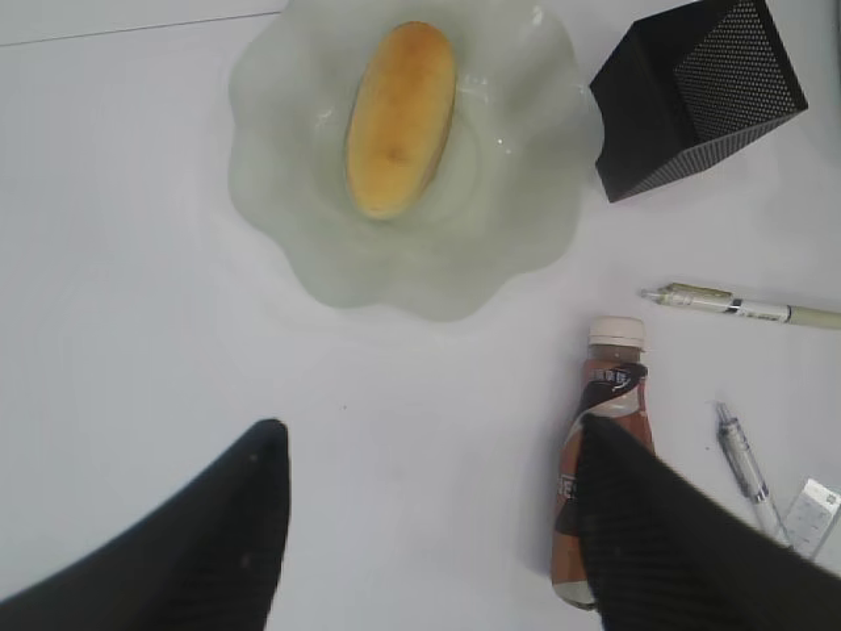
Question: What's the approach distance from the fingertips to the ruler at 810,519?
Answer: The ruler at 810,519 lies ahead of the gripper tips, along the gripper axis, by 23.7 cm.

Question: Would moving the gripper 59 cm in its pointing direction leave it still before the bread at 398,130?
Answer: no

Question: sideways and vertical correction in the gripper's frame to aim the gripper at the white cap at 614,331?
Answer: The alignment correction needed for the white cap at 614,331 in the gripper's frame is 11.0 cm right and 8.5 cm down.

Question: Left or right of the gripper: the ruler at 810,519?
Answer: With the gripper as reference, the ruler at 810,519 sits to the right.

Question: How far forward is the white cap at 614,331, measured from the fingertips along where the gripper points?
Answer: The gripper's remaining advance to be level with the white cap at 614,331 is 24.8 cm.

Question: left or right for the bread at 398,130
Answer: With respect to the fingers, the bread at 398,130 is located on the left.

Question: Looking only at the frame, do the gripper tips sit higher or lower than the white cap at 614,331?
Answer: The gripper tips are lower in the frame.

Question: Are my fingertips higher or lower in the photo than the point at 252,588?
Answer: The fingertips are higher in the photo.

